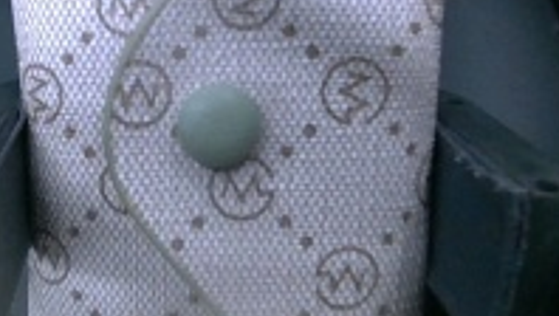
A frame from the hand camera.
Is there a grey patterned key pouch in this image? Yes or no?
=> Yes
